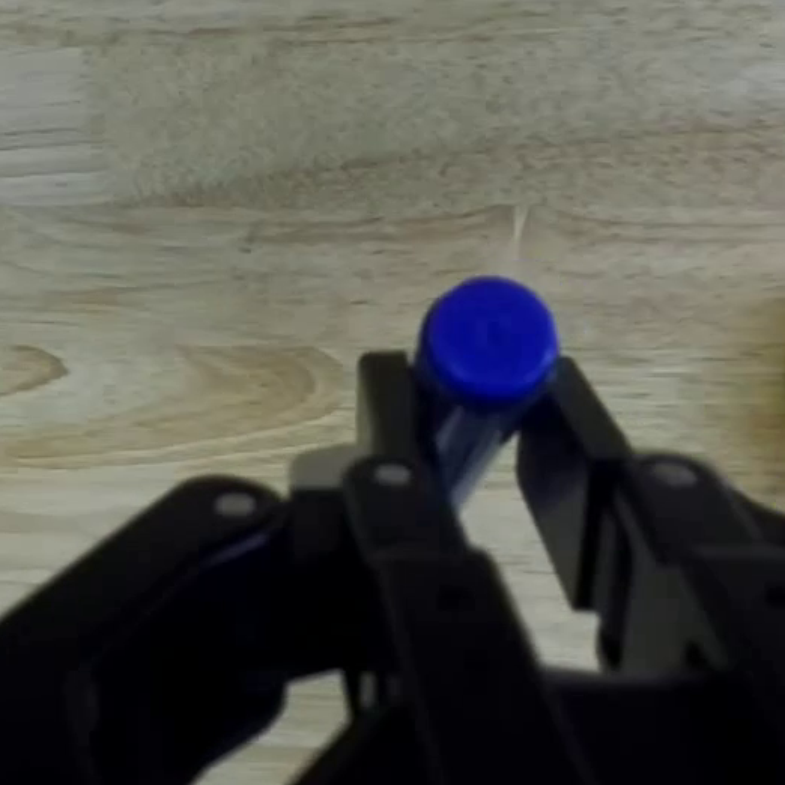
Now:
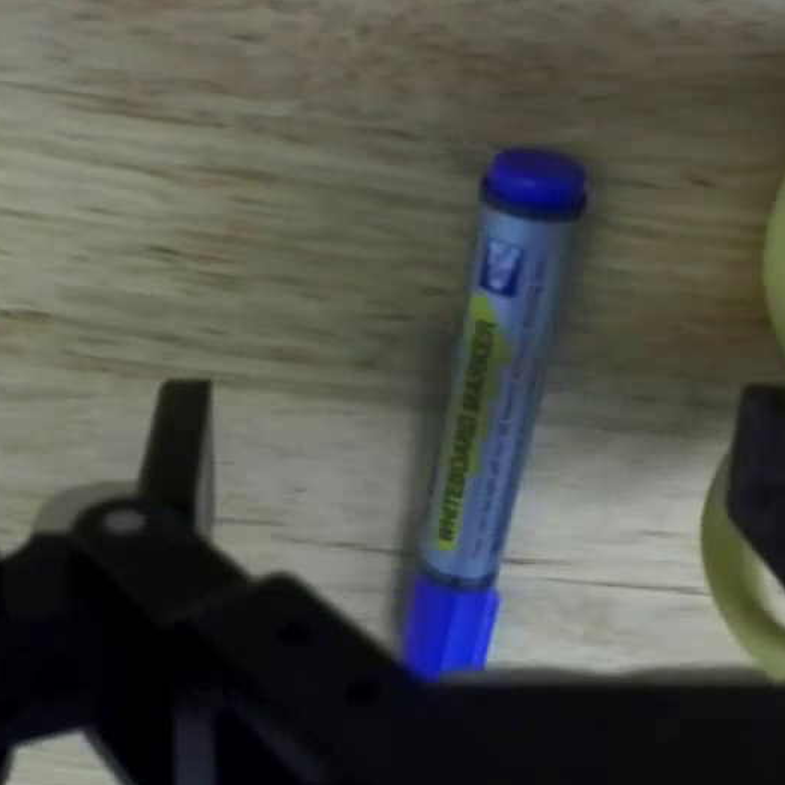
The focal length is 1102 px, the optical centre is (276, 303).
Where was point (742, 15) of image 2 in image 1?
[760, 270]
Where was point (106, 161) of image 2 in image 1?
hidden
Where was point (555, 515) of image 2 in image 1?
hidden
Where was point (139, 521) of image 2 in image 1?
on the gripper
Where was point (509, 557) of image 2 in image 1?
hidden
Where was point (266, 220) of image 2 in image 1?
hidden
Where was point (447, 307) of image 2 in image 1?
hidden
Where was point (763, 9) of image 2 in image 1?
[772, 266]
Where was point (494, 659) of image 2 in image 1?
hidden
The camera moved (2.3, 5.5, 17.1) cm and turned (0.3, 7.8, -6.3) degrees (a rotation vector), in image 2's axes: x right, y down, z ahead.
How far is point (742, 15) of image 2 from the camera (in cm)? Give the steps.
Match in image 1: (760, 270)
Lens distortion: small
With the camera's turn undone = (760, 270) rotated by (-0.3, -7.8, 6.3) degrees = (591, 320)
Parallax in y = 320 - 15 = 305 px
Pixels from centre = 320 - 303 = 17 px
Depth = (focal length × move down - pixels from centre × move ahead) / parallax = (1102 × 5.5 - 17 × 17.1) / 305 = (6061 - 290.7) / 305 = 5770.3 / 305 = 18.9 cm
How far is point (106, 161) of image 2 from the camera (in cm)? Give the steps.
Match in image 1: hidden, so can't triangulate
Estimated depth ≈ 20.1 cm
